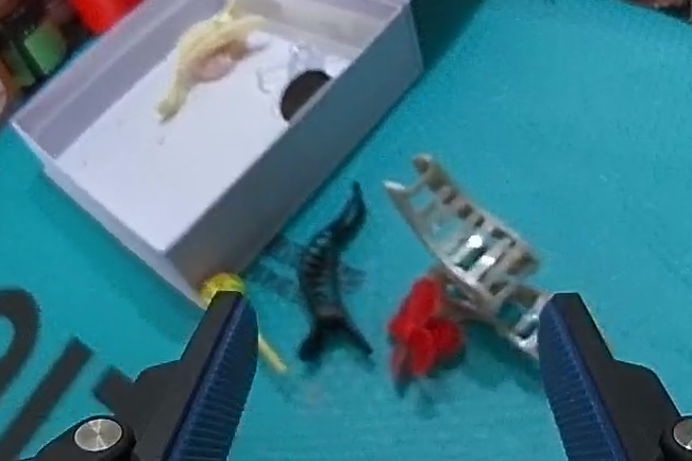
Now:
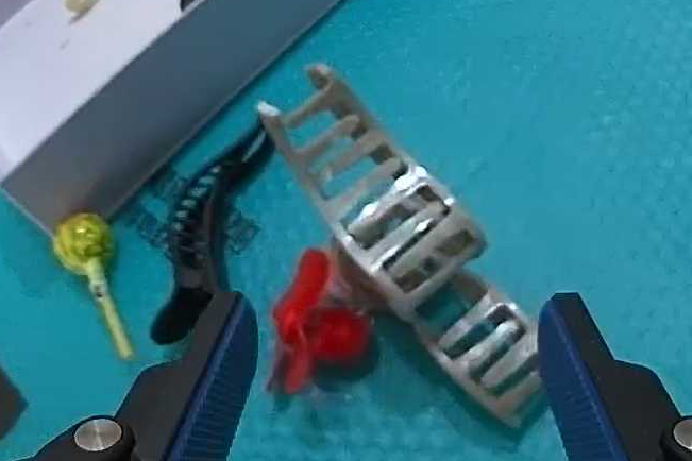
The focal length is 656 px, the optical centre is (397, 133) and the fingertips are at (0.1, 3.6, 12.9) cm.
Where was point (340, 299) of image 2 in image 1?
[441, 312]
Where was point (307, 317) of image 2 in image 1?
[420, 326]
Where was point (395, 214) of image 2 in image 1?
[479, 248]
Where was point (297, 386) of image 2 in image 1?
[411, 376]
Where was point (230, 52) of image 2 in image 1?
[324, 148]
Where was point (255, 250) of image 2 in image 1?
[364, 288]
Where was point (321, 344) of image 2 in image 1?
[432, 343]
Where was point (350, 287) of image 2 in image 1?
[446, 303]
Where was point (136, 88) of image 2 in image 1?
[264, 179]
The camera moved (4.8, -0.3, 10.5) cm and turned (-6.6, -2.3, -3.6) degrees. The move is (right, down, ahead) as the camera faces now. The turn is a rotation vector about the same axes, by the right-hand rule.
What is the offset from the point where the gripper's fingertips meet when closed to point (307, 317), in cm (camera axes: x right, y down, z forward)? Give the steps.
Same point in image 1: (420, 326)
Lens distortion: small
Corrected for the turn = (420, 326) rotated by (6.6, 2.3, 3.6) degrees = (436, 248)
Disparity in x = 436 - 307 = 129 px
Pixels from centre = 436 - 397 = 39 px
Depth = (focal length * move right - pixels from centre * move ahead) / disparity = (656 * 4.8 - 39 * 10.5) / 129 = (3148.8 - 409.5) / 129 = 2739.3 / 129 = 21.2 cm
Right of the camera ≈ -3.0 cm
Down from the camera ≈ 6.2 cm
From the fingertips = (right, down, depth) - fingertips = (-3.0, 6.2, 21.2) - (0.1, 3.6, 12.9) = (-3.1, 2.6, 8.3) cm
Between the fingers? no
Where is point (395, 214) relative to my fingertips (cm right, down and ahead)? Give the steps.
Same point in image 1: (479, 248)
Lens distortion: small
Corrected for the turn = (479, 248) rotated by (6.6, 2.3, 3.6) degrees = (500, 177)
Disparity in x = 500 - 395 = 105 px
Pixels from centre = 500 - 397 = 103 px
Depth = (focal length * move right - pixels from centre * move ahead) / disparity = (656 * 4.8 - 103 * 10.5) / 105 = (3148.8 - 1081.5) / 105 = 2067.3 / 105 = 19.7 cm
Right of the camera = (x - centre x) * depth / focal length = (395 - 397) * 19.7 / 656 = -0.1 cm
Down from the camera = (y - centre y) * depth / focal length = (214 - 133) * 19.7 / 656 = 2.4 cm
From the fingertips = (right, down, depth) - fingertips = (-0.1, 2.4, 19.7) - (0.1, 3.6, 12.9) = (-0.2, -1.2, 6.8) cm
Between the fingers? no
